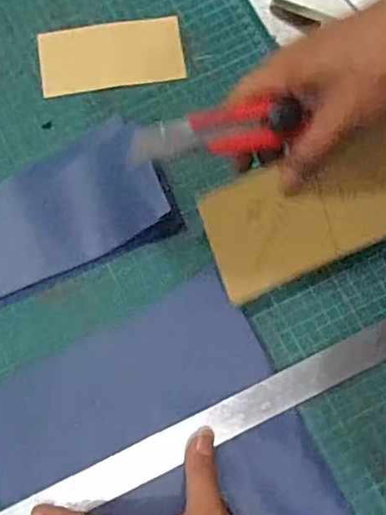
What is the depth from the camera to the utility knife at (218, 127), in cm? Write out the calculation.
Edges: (133, 146), (304, 120)
Actual size across the view ≈ 10.9 cm
Size in pixels = √((304 − 133)² + (146 − 120)²) = 173 px
Focal length ≈ 580 px
Depth = focal length × actual size / size in pixels = 580 × 10.9 / 173 = 36.5 cm
